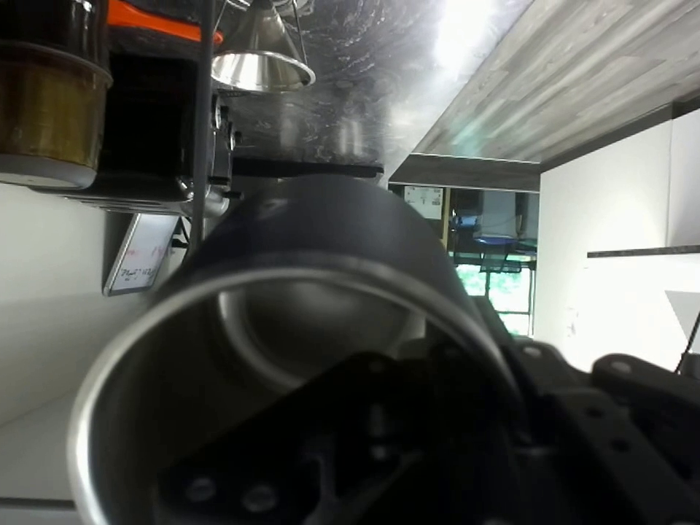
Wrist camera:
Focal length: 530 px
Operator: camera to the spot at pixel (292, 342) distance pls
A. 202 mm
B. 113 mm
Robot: A.
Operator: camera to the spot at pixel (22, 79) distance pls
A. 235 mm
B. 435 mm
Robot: B.
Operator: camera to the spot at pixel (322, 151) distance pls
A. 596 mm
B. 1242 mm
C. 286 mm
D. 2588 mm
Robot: B.
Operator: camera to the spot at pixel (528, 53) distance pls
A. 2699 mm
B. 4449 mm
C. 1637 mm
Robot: A.
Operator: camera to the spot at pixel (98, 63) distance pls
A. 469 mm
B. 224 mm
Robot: A.
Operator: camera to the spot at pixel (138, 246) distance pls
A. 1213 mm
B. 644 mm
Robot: A.
